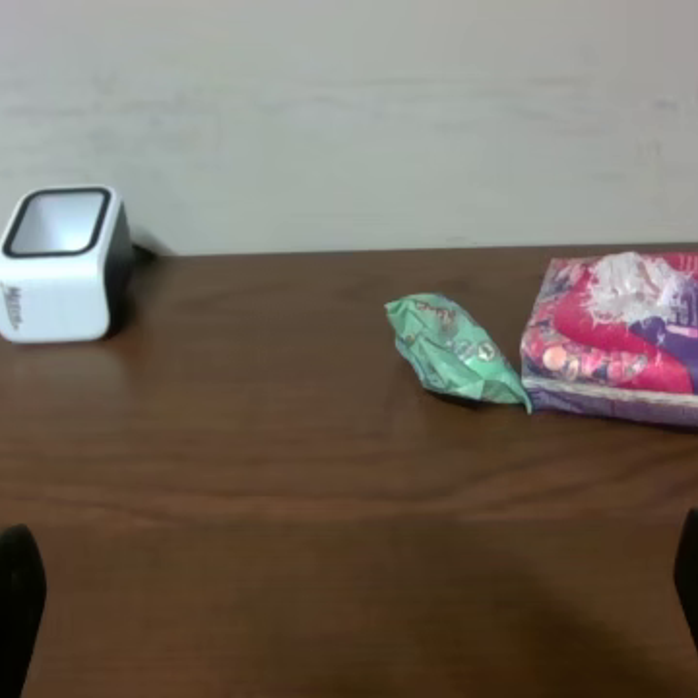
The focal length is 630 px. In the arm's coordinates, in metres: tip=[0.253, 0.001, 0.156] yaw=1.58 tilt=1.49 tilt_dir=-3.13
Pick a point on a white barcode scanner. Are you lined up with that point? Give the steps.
White barcode scanner: at (63, 260)
Where the gripper would land if lowered straight down: below the picture
Gap right in the picture ≈ -0.210 m
Gap up in the picture ≈ 0.359 m
Picture right, in the arm's axes = (cos(yaw), sin(yaw)) = (cos(1.58), sin(1.58)) = (-0.009, 1.000)
Picture up, in the arm's axes = (-sin(yaw), cos(yaw)) = (-1.000, -0.009)
Move = gap right × picture right + gap up × picture up = -0.210 × (-0.009, 1.000) + 0.359 × (-1.000, -0.009) = (-0.357, -0.213) m
New position = tip + move = (0.253, 0.001) + (-0.357, -0.213) = (-0.104, -0.212) m
Distance to move = √((-0.357)² + (-0.213)²) = 0.416 m
Lined up (within 0.02 m)? 0.416 ≥ 0.02, so no
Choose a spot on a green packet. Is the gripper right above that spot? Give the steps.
Green packet: at (444, 346)
Where the gripper would land if lowered straight down: below the picture
Gap right in the picture ≈ 0.056 m
Gap up in the picture ≈ 0.282 m
Picture right, in the arm's axes = (cos(yaw), sin(yaw)) = (cos(1.58), sin(1.58)) = (-0.009, 1.000)
Picture up, in the arm's axes = (-sin(yaw), cos(yaw)) = (-1.000, -0.009)
Move = gap right × picture right + gap up × picture up = 0.056 × (-0.009, 1.000) + 0.282 × (-1.000, -0.009) = (-0.283, 0.053) m
New position = tip + move = (0.253, 0.001) + (-0.283, 0.053) = (-0.030, 0.054) m
Distance to move = √((-0.283)² + 0.053²) = 0.288 m
Lined up (within 0.02 m)? 0.288 ≥ 0.02, so no
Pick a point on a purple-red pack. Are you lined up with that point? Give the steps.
Purple-red pack: at (634, 342)
Where the gripper would land if lowered straight down: below the picture
Gap right in the picture ≈ 0.160 m
Gap up in the picture ≈ 0.249 m
Picture right, in the arm's axes = (cos(yaw), sin(yaw)) = (cos(1.58), sin(1.58)) = (-0.009, 1.000)
Picture up, in the arm's axes = (-sin(yaw), cos(yaw)) = (-1.000, -0.009)
Move = gap right × picture right + gap up × picture up = 0.160 × (-0.009, 1.000) + 0.249 × (-1.000, -0.009) = (-0.250, 0.158) m
New position = tip + move = (0.253, 0.001) + (-0.250, 0.158) = (0.003, 0.159) m
Distance to move = √((-0.250)² + 0.158²) = 0.296 m
Lined up (within 0.02 m)? 0.296 ≥ 0.02, so no
